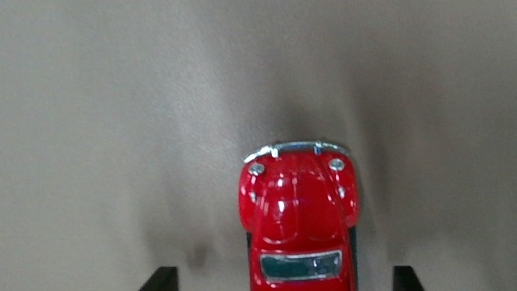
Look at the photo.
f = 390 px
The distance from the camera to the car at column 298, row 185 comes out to 13 centimetres.
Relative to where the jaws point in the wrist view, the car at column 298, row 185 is 5 centimetres up.
